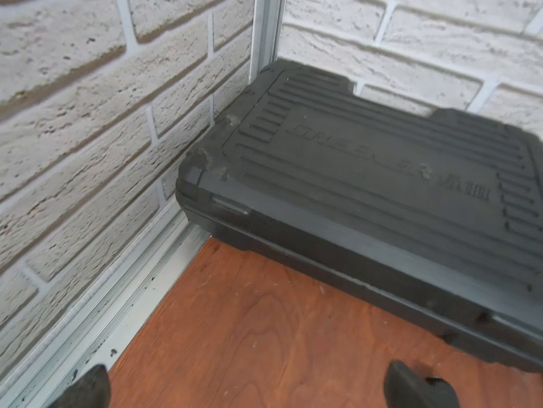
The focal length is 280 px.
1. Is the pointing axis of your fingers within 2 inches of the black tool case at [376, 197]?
Nope.
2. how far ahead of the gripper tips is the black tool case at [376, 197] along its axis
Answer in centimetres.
17.0 centimetres.
